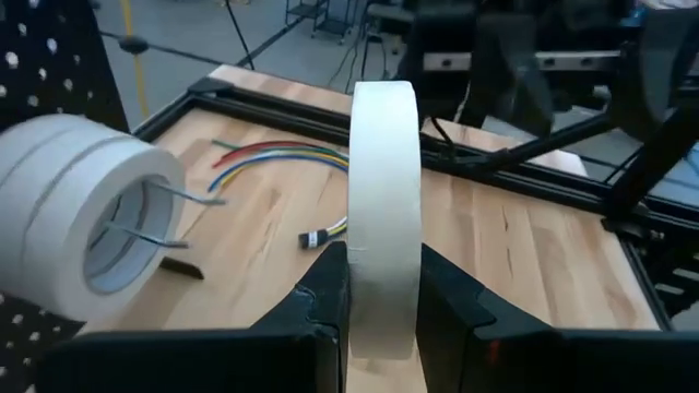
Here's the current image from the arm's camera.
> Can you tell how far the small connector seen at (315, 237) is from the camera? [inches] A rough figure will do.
17 inches
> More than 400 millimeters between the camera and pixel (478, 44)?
no
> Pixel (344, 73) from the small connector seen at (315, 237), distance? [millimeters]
2736 millimeters
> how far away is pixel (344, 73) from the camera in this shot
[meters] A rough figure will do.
2.94 meters
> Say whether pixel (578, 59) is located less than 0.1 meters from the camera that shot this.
no
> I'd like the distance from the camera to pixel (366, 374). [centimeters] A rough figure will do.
33 centimeters
